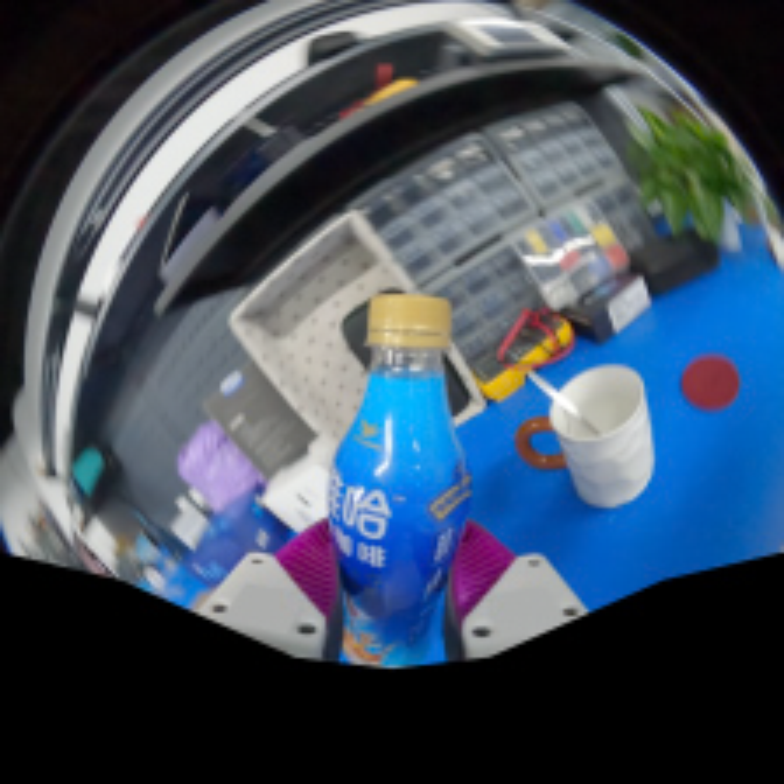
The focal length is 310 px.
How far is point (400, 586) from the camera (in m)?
0.10
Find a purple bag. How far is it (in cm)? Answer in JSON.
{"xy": [211, 460], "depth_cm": 53.4}
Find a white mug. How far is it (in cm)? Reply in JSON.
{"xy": [607, 470], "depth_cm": 16.9}
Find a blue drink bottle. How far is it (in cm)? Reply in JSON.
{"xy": [400, 484], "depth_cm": 8.7}
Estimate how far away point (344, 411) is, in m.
0.55
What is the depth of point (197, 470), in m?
0.54
